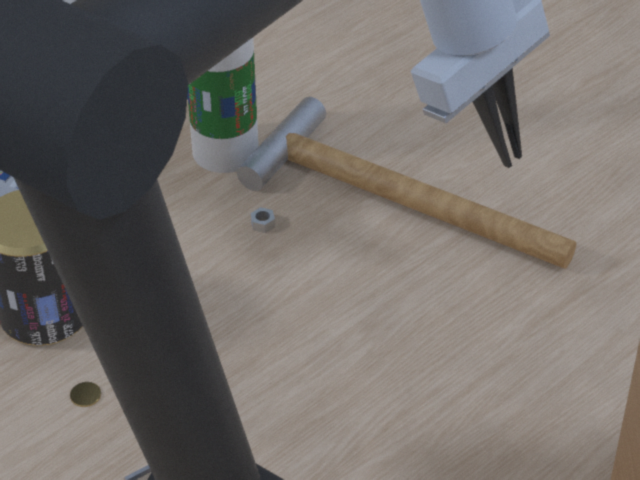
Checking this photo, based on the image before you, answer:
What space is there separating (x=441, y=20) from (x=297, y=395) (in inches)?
12.83

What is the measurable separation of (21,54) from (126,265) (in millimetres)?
128

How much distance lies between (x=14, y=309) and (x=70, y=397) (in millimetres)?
82

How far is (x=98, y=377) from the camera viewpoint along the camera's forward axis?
3.991 feet

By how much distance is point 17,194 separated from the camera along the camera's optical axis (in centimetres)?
120.5

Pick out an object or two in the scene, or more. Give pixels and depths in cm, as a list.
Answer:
- coin (85, 394): 120.2 cm
- nut (262, 224): 132.3 cm

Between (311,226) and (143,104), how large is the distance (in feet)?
2.321

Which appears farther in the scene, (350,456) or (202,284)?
(202,284)

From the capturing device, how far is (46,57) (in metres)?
0.610

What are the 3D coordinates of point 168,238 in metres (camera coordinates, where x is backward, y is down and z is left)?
(-0.723, -0.001, 0.071)

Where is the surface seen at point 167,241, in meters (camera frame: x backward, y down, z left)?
(-0.722, 0.001, 0.071)

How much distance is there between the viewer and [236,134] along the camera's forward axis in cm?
135.6

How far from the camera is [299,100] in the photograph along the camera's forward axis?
4.773 feet

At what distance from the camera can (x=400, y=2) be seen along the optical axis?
1563 millimetres

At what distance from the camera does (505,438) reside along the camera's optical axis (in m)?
1.171

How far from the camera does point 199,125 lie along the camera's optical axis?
1354mm

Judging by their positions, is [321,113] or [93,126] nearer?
[93,126]

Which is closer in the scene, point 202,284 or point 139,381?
point 139,381
